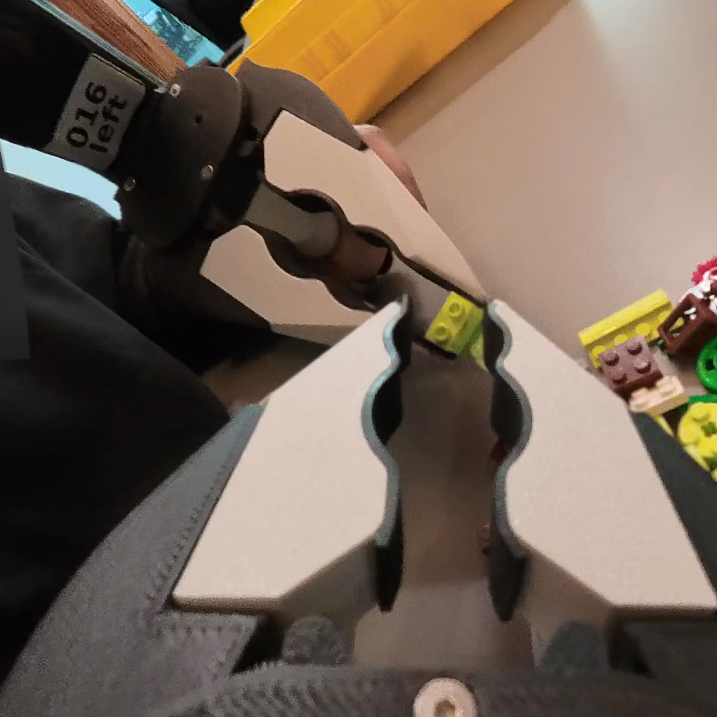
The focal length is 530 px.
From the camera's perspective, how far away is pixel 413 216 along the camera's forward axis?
16.4 centimetres

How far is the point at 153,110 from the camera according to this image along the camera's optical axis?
223mm

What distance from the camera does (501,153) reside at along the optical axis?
0.292m

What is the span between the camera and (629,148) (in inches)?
8.71

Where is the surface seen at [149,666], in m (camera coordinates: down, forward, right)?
(0.033, 0.062, -0.021)

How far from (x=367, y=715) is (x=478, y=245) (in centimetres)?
23.7

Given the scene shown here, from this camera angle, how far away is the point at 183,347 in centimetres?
39.2

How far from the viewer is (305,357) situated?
31.7 cm

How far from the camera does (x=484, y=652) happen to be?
0.152 m

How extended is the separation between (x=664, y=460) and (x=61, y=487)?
0.803 feet

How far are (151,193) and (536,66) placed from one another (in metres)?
0.252

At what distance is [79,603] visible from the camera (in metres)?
0.070

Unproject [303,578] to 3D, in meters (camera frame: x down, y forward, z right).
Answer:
(0.027, 0.068, -0.006)

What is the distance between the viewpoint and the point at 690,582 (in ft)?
0.195

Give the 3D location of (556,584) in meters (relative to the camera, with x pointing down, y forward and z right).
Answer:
(0.029, 0.064, 0.026)
